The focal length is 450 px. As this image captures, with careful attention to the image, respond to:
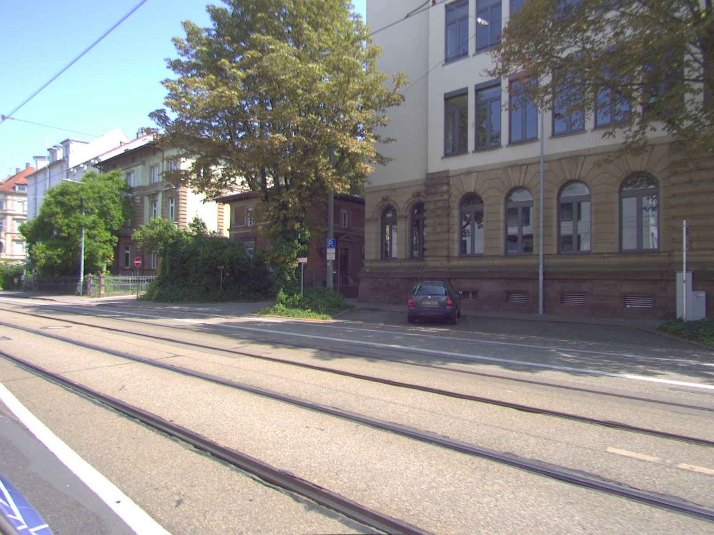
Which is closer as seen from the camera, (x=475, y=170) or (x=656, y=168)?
(x=656, y=168)

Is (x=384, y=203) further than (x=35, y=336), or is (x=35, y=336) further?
(x=384, y=203)

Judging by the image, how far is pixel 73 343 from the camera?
9338 mm

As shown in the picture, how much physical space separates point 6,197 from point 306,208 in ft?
271

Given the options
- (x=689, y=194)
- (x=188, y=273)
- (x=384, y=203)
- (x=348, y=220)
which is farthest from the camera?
(x=348, y=220)

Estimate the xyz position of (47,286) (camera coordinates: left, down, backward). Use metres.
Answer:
(28.12, 1.70, -40.55)

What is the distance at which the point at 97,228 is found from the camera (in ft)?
117

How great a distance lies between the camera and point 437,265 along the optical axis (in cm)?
2141

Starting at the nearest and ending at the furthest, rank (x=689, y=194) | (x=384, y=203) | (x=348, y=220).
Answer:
(x=689, y=194) → (x=384, y=203) → (x=348, y=220)

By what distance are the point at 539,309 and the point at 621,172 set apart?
232 inches

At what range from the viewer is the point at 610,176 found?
17.0m

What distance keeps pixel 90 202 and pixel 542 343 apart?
36.5 metres

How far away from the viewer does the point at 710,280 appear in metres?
14.8

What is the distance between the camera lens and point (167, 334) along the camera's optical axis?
36.0 ft

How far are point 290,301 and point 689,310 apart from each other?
46.1 ft

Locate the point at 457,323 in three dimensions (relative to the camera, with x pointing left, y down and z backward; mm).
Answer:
(-3431, 1849, -15158)

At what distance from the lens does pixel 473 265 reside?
20.4m

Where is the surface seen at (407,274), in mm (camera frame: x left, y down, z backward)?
(-2633, 381, -23269)

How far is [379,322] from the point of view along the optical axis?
15.6m

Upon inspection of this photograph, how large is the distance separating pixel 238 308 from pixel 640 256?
17.3 m

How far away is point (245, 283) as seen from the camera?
27056 millimetres

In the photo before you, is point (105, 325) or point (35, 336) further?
point (105, 325)

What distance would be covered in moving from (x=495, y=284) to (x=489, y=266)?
0.85m
